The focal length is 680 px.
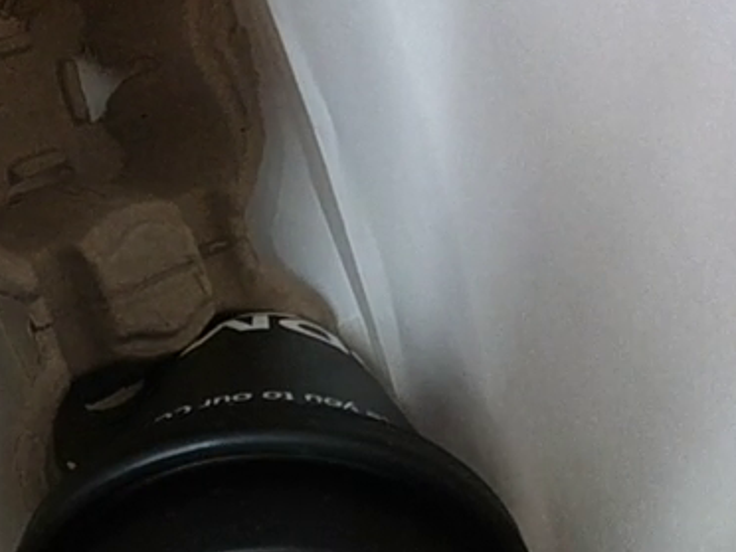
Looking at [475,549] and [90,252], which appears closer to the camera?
[475,549]

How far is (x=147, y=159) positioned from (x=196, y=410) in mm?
84

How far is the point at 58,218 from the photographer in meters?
0.13

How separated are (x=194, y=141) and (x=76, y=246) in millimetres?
39

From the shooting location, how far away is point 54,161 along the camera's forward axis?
0.14 m

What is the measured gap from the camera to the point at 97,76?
0.15m

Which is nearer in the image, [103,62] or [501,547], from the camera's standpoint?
[501,547]

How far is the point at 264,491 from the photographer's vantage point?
0.08m

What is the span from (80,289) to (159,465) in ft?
0.20

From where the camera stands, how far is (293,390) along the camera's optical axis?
0.324ft

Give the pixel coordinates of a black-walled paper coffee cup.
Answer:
(250, 372)

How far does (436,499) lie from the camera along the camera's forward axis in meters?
0.09

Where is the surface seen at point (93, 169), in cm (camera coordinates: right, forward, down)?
(-6.5, 15.1, -2.6)

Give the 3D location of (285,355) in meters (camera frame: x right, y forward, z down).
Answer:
(-0.014, 0.117, 0.014)

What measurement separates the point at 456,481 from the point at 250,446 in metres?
0.03

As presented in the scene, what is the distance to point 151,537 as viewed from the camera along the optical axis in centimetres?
7.5

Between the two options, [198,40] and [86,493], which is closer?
[86,493]

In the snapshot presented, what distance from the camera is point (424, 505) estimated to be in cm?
8.9
